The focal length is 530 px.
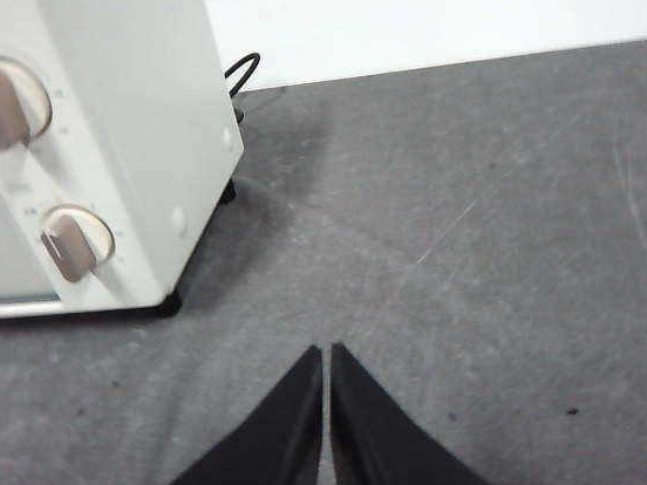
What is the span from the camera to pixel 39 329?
0.348 m

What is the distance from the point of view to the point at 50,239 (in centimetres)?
26.0

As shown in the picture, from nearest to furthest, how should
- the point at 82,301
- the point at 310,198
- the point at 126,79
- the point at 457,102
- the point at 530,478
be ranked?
the point at 530,478 → the point at 126,79 → the point at 82,301 → the point at 310,198 → the point at 457,102

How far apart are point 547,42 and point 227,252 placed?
48.7cm

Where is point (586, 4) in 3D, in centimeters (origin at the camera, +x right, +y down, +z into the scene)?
(30.3, -27.5, 60.7)

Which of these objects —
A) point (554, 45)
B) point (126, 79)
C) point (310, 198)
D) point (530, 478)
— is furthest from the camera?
point (554, 45)

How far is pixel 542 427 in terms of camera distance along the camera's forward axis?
0.233 m

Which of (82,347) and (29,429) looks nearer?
(29,429)

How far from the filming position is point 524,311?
0.957 ft

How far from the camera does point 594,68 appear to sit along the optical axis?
57.3cm

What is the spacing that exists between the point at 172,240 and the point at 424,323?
154 mm

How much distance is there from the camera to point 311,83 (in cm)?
68.5

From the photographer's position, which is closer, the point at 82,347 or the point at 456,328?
the point at 456,328

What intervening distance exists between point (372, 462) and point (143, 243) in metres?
0.232

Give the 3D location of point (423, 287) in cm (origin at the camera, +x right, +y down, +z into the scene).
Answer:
(6.1, 2.7, 32.1)

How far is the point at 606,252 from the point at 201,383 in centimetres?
25.0

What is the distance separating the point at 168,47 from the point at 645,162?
0.351 metres

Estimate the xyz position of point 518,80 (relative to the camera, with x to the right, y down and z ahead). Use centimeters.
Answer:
(21.3, -17.8, 57.8)

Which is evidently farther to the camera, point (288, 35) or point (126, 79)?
point (288, 35)

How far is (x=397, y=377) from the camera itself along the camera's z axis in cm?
26.8

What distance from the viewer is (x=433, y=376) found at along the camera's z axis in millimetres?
265

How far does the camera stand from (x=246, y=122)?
608mm

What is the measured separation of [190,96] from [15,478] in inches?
9.50
